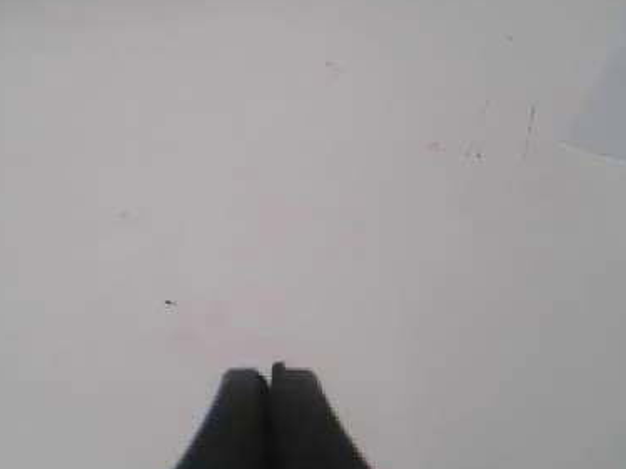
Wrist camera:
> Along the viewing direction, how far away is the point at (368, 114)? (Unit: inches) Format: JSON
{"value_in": 14.3}
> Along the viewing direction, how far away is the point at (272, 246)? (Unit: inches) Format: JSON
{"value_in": 12.1}
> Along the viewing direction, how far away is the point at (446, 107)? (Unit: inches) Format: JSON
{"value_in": 14.4}
